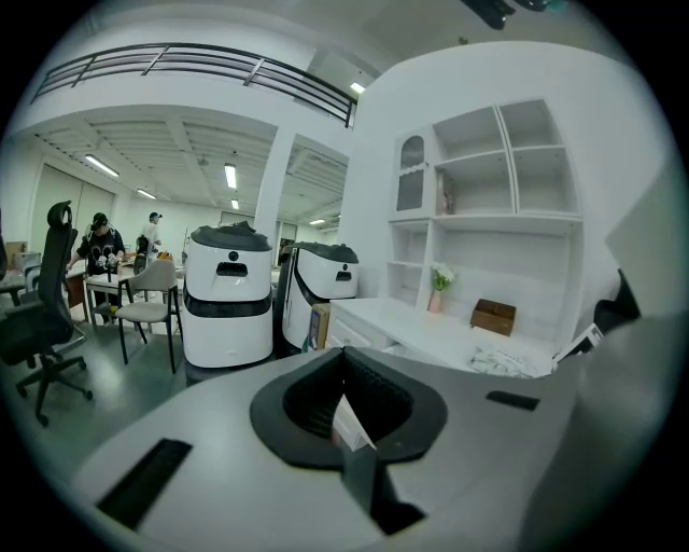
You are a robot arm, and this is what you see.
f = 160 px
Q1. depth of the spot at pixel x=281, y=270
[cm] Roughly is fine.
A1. Around 146 centimeters.

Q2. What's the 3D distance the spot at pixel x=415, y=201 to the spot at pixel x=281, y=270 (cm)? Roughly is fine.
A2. Around 123 centimeters.

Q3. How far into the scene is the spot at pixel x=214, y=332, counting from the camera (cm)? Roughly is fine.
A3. Around 73 centimeters.

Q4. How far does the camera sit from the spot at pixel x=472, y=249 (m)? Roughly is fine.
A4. Around 0.78 meters.

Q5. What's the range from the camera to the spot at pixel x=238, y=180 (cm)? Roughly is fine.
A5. Around 311 centimeters.

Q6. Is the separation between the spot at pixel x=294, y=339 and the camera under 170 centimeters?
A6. Yes.

